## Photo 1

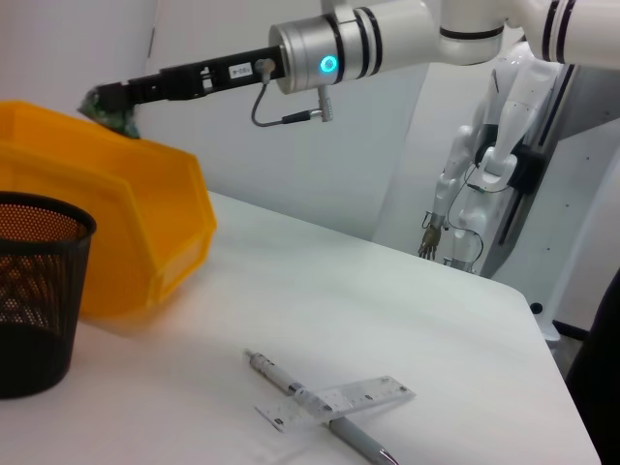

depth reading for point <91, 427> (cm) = 35.2
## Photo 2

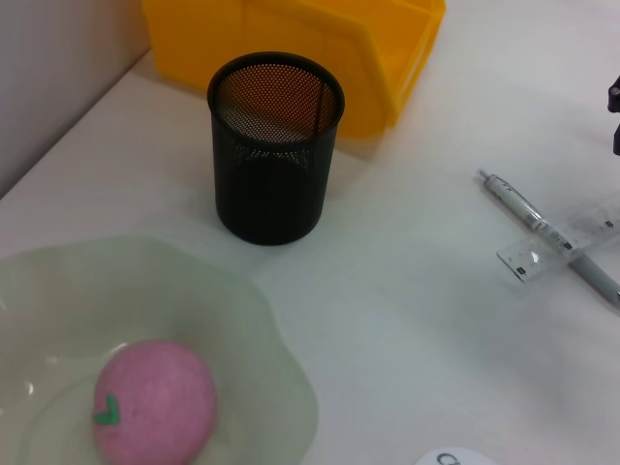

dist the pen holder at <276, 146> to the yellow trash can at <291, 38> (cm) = 11.8
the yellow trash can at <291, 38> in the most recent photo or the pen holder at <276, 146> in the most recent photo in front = pen holder
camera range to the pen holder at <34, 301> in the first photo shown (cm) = 34.3
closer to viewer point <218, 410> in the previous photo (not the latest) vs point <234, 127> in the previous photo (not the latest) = point <218, 410> in the previous photo (not the latest)
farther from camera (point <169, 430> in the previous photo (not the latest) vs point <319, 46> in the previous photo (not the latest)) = point <319, 46> in the previous photo (not the latest)
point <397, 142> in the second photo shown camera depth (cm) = 48.7
